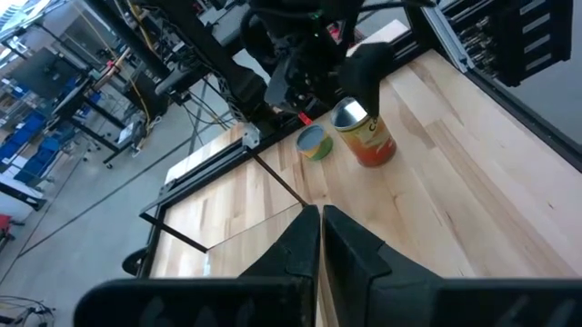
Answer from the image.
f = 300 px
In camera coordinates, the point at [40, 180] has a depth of 500.1cm.
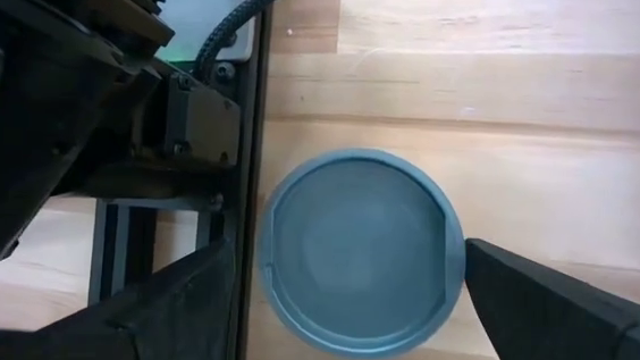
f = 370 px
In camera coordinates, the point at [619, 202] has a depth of 15.2cm.
